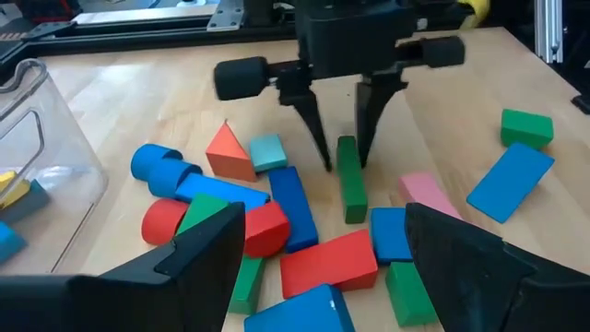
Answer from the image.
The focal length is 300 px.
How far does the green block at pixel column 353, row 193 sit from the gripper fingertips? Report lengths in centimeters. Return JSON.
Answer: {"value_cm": 12.0}
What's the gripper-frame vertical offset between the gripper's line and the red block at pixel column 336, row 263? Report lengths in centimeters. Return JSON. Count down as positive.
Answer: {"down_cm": 6.5}
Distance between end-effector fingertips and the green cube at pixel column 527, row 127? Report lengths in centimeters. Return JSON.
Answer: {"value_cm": 24.7}
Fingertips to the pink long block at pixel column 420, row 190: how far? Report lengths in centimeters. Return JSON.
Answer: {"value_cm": 14.6}
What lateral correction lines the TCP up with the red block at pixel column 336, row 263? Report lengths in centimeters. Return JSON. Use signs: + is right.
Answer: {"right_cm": 1.5}
